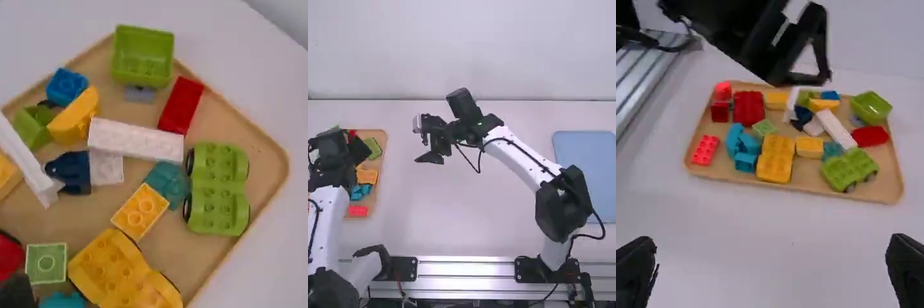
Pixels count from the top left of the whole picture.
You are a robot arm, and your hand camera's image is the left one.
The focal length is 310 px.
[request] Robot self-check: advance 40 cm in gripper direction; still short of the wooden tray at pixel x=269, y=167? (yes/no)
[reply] no
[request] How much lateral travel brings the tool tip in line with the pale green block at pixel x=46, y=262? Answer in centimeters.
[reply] left by 11 cm
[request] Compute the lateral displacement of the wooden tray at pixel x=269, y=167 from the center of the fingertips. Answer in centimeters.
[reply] right by 10 cm
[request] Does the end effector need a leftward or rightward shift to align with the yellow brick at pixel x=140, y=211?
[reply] left
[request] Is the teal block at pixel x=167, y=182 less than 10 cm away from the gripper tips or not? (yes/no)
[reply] no
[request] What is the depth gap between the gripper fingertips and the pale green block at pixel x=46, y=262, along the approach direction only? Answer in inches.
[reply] 5 in
